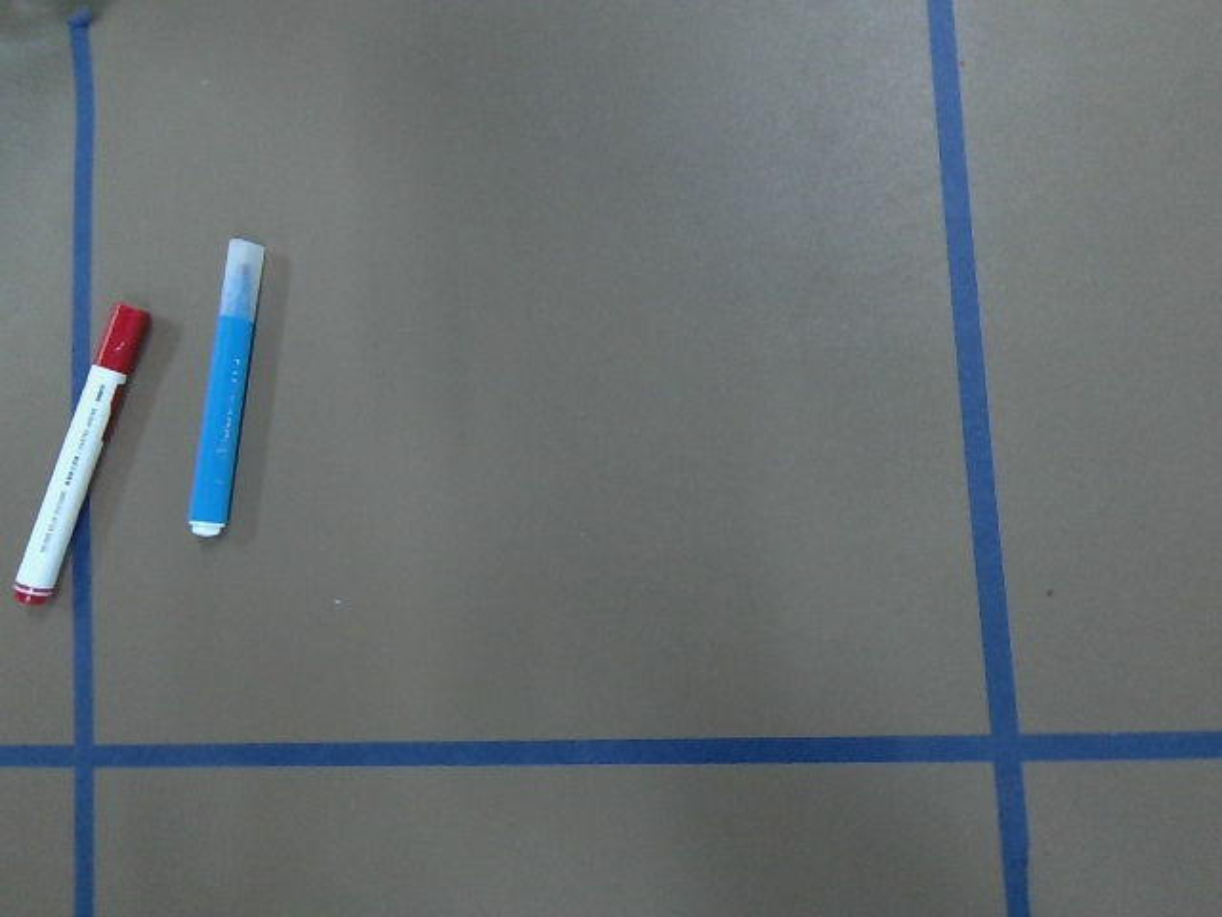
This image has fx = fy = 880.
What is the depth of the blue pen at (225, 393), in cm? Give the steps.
True size ≈ 13.4 cm
Edges: (206, 536), (246, 241)
Apparent size = sqrt((246 - 206)^2 + (536 - 241)^2) = 298 px
Depth = focal length * true size / apparent size = 880 * 13.4 / 298 = 39.6 cm
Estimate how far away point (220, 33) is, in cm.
42.3
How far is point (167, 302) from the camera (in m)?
0.41
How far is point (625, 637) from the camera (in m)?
0.36
